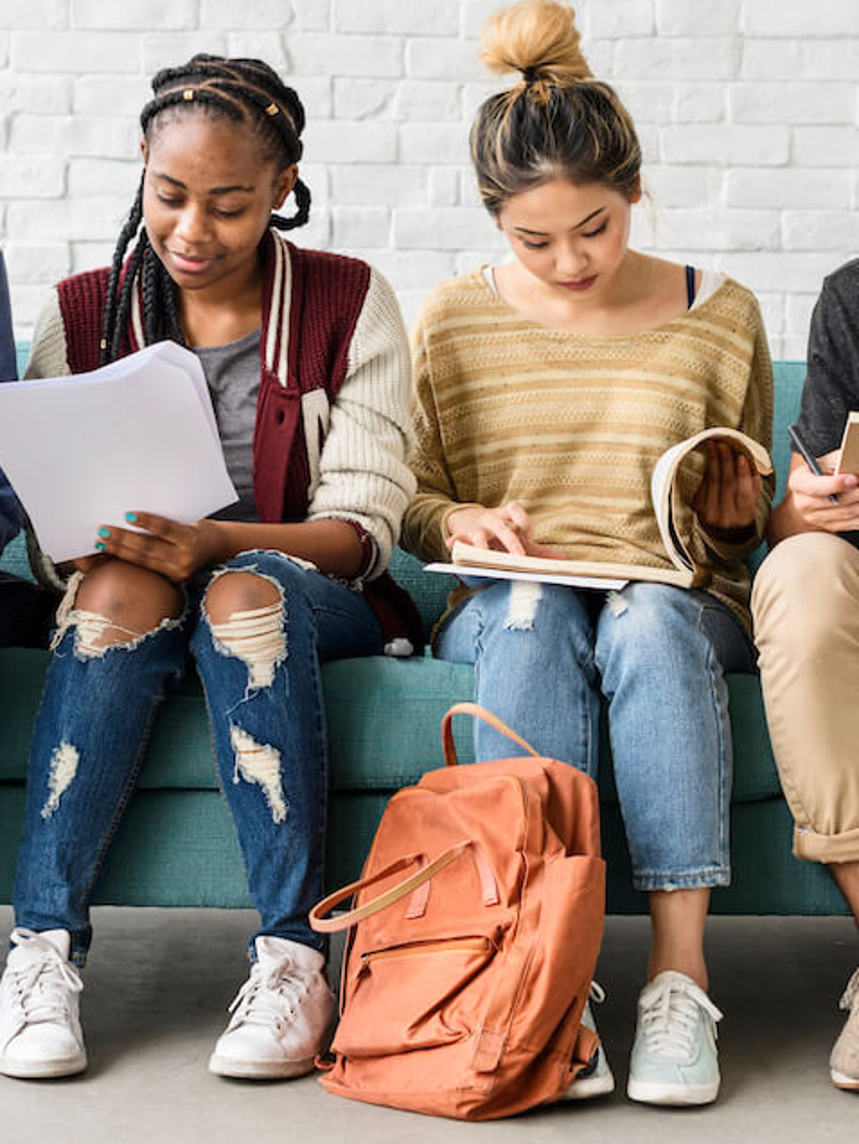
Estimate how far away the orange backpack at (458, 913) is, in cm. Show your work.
Edge pixels: (458, 703), (458, 1120)
Physical span ≈ 37.9 cm
Span in pixels = 1120 - 703 = 417 px
Focal length ≈ 1830 px
Distance from the camera = focal length × physical span / span in pixels = 1830 × 37.9 / 417 = 166.3 cm
